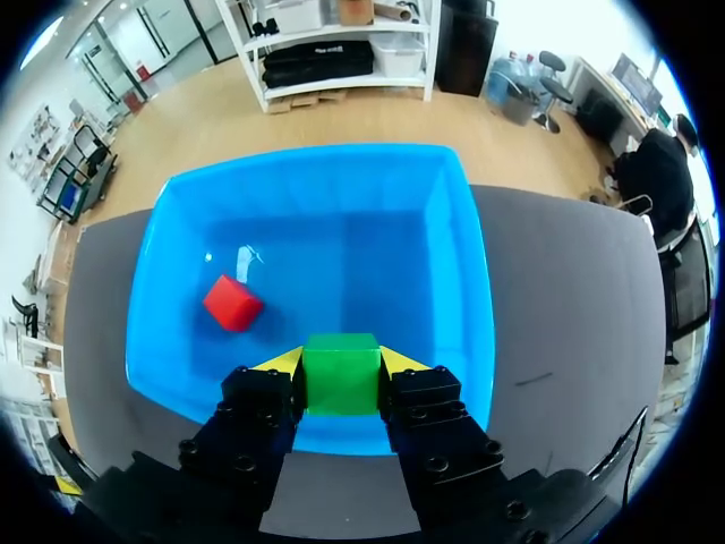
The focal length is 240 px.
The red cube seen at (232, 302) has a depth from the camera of 15.4cm.
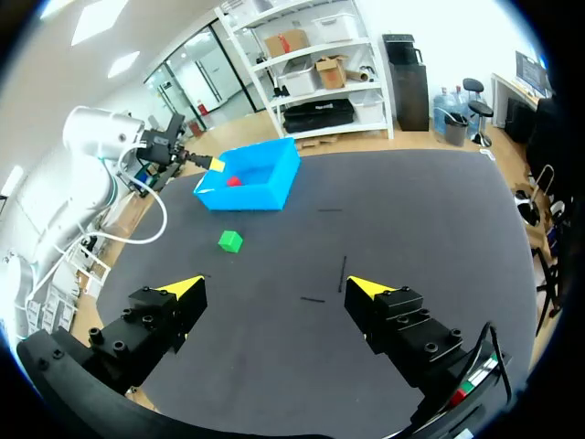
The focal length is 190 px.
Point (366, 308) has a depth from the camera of 7.9cm.
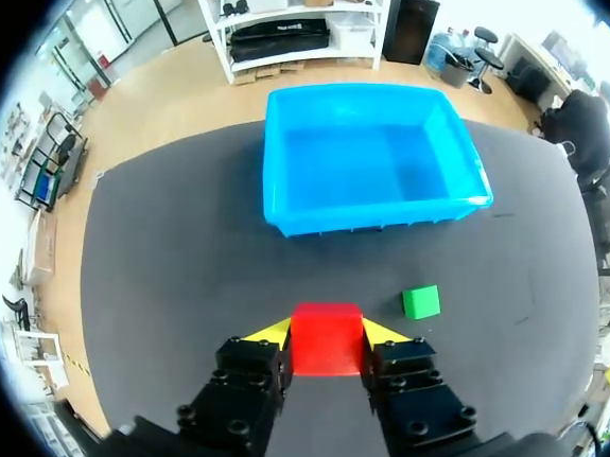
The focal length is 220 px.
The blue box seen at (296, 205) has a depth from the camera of 25.2cm.
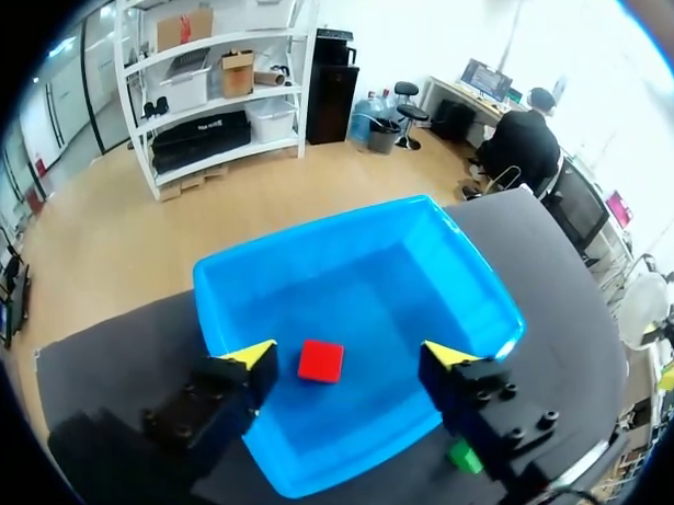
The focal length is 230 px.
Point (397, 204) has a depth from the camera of 20.3cm.
